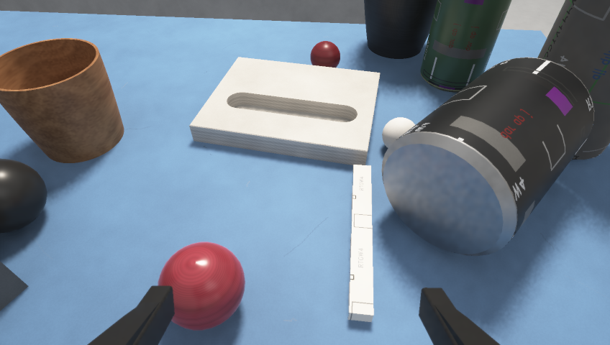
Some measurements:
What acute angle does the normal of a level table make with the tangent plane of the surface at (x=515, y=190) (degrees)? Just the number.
42
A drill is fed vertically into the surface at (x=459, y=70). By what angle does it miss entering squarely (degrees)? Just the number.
90
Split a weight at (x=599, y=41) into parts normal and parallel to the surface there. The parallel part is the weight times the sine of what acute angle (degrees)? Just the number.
90
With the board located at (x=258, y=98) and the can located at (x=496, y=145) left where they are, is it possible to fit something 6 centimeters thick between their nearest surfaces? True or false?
false
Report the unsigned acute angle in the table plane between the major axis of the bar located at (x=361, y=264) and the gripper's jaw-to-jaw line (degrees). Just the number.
83
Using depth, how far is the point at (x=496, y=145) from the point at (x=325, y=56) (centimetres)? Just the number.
20
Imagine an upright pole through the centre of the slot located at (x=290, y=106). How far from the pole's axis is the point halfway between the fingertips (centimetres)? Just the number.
18
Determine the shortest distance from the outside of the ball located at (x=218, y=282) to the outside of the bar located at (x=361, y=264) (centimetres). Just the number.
5
